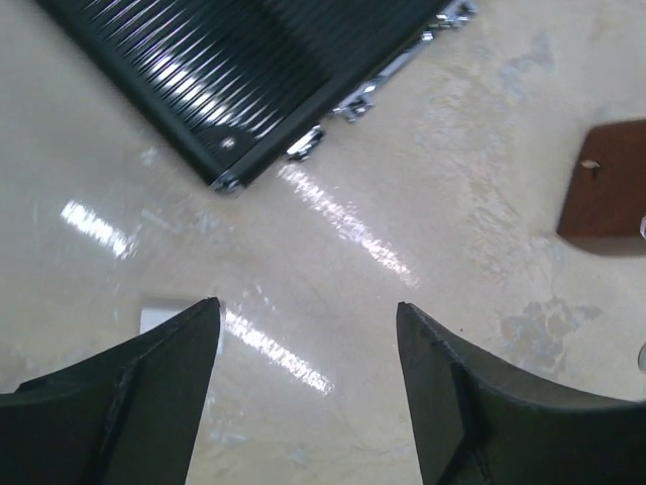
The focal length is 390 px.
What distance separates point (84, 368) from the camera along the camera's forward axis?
0.270 feet

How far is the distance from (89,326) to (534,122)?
0.376 m

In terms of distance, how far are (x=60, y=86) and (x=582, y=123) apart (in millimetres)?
402

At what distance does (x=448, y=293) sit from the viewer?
33.2 centimetres

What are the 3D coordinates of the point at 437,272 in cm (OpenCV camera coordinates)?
(8.9, 2.2, 32.6)

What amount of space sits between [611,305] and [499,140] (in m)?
0.210

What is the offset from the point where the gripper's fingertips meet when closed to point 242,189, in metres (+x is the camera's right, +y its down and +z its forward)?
(-0.040, -0.056, 0.071)

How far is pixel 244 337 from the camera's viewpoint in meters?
0.290

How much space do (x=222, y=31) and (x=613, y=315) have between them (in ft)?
1.396

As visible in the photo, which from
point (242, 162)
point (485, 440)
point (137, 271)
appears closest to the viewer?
point (485, 440)

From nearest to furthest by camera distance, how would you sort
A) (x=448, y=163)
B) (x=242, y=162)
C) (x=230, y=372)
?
(x=242, y=162), (x=230, y=372), (x=448, y=163)

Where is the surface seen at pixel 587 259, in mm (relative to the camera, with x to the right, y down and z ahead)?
(244, 13, 368)

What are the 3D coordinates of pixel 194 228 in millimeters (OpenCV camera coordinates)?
(-93, -12, 269)

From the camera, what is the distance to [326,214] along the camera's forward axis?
0.962ft

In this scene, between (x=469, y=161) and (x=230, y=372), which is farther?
(x=469, y=161)

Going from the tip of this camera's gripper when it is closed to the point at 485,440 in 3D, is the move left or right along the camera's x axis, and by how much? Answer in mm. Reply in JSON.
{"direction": "right", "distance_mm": 35}

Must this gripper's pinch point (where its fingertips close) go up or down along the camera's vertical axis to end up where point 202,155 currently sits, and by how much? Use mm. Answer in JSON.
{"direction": "up", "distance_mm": 72}

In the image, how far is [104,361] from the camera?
87 mm

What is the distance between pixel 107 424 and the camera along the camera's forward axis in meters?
0.071

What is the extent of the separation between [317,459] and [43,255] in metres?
0.252

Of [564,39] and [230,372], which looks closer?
[230,372]

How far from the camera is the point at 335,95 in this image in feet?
0.734

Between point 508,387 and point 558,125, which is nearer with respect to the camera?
point 508,387

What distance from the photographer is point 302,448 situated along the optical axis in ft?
1.036

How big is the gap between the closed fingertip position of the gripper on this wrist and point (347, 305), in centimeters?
16.3

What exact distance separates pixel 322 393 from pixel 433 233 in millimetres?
156

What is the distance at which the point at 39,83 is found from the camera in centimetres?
23.4
